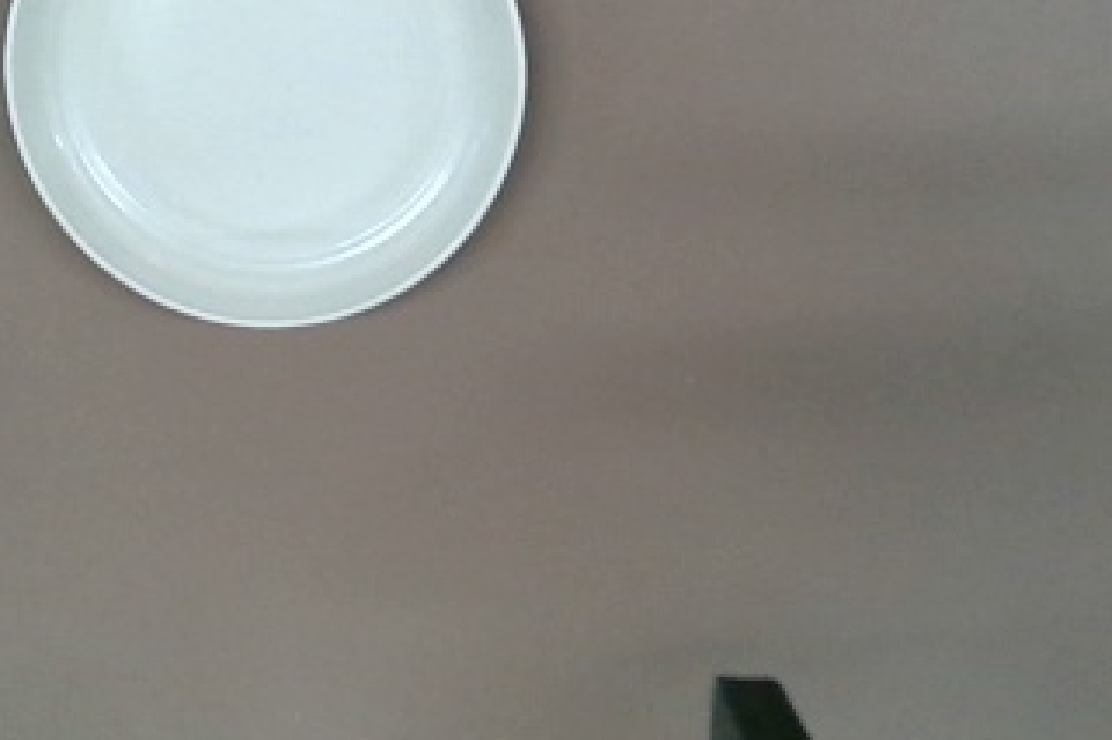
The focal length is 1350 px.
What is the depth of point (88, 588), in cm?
59.5
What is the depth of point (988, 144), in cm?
55.0
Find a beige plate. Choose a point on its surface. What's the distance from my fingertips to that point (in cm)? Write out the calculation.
Where the fingertips would meet: at (326, 706), depth: about 16.4 cm
Beige plate: at (265, 74), depth: about 53.4 cm
Forward = object depth - fingertip depth = 53.4 - 16.4 = 37.0 cm
Right of the fingertips: about -4.8 cm
Down from the fingertips: about -11.6 cm
Total distance = sqrt(forward^2 + right^2 + down^2) = sqrt(37.0^2 + (-4.8)^2 + (-11.6)^2) = 39.1 cm
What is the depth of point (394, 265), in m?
0.544
